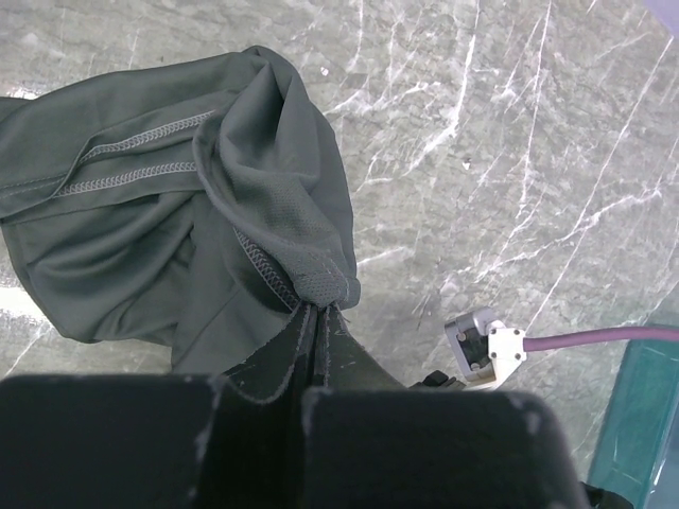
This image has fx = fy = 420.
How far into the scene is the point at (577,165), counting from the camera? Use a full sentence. Seen from the camera, the point at (577,165) lies at a depth of 508 mm.
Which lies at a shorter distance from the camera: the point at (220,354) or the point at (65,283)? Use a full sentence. From the camera's viewpoint, the closer of the point at (220,354) and the point at (65,283) is the point at (65,283).
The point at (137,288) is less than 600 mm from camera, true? yes
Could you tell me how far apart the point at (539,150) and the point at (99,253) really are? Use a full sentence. The distance from the point at (539,150) to the point at (99,253) is 456 mm.
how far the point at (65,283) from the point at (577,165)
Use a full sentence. The actual distance between the point at (65,283) and the point at (577,165) is close to 547 mm.
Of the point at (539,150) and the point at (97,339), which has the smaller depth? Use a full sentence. For the point at (539,150) versus the point at (97,339), closer to the camera is the point at (97,339).
